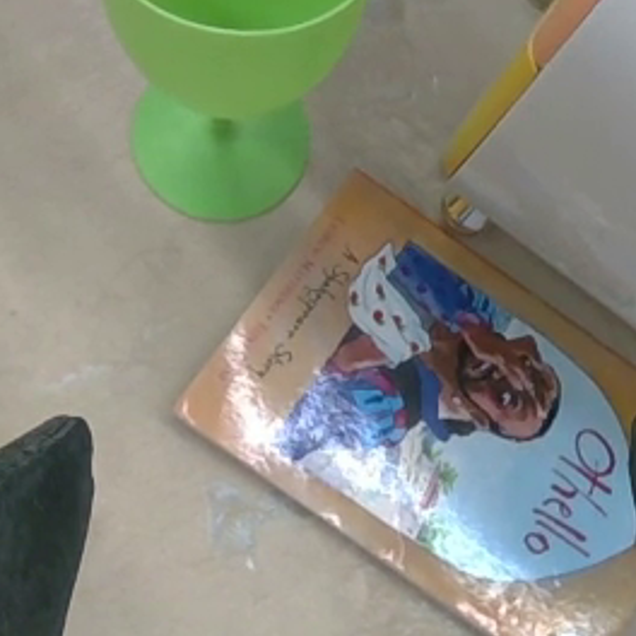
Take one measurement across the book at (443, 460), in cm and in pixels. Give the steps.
Physical size ≈ 12.8 cm
Edge pixels: (375, 557), (551, 310)
Size in pixels = √((551 - 375)² + (557 - 310)²) = 303 px
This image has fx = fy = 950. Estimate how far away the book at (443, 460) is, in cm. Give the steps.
Distance = focal length · physical size / size in pixels = 950 · 12.8 / 303 = 40.1 cm
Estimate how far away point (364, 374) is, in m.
0.386
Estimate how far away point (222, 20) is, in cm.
33.8
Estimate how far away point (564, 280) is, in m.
0.412
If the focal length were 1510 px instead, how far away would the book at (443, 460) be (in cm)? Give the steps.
Distance = focal length · physical size / size in pixels = 1510 · 12.8 / 303 = 63.8 cm
